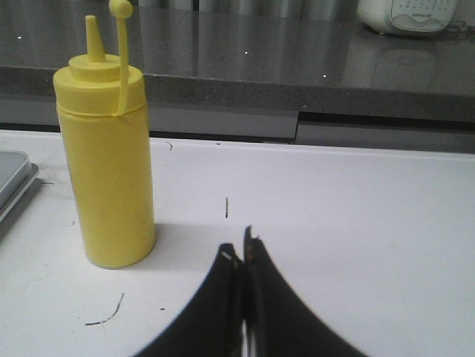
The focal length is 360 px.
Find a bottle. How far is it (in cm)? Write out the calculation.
Location: (106, 156)
Edge pixels: (90, 16), (121, 267)
Size in pixels = sqrt((121 - 90)^2 + (267 - 16)^2) = 253 px
Actual size ≈ 19.8 cm
Distance from the camera = focal length * actual size / size in pixels = 360 * 19.8 / 253 = 28.2 cm
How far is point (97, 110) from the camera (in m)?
0.243
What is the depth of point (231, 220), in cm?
38.6
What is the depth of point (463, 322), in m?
0.294
